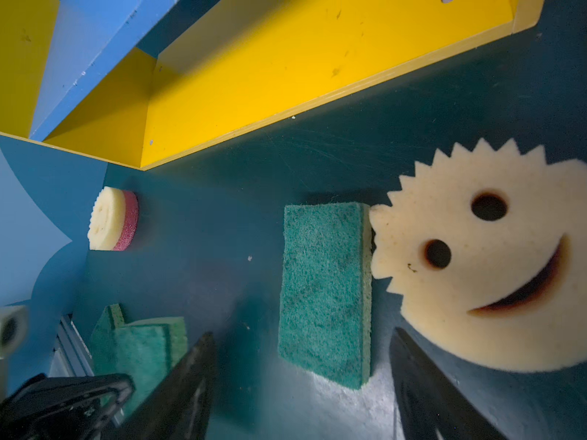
Compared to the surface at [302, 118], how much farther from the lens is the surface at [197, 207]? Reply in plain English.
Answer: 9.0cm.
Give me the range from the camera to the surface at [166, 277]. Reply in plain English.
Answer: The surface at [166, 277] sits about 35.6cm away.
How far from the camera would you say the surface at [481, 245] is? Reply in plain English.
Answer: The depth is 11.9cm.
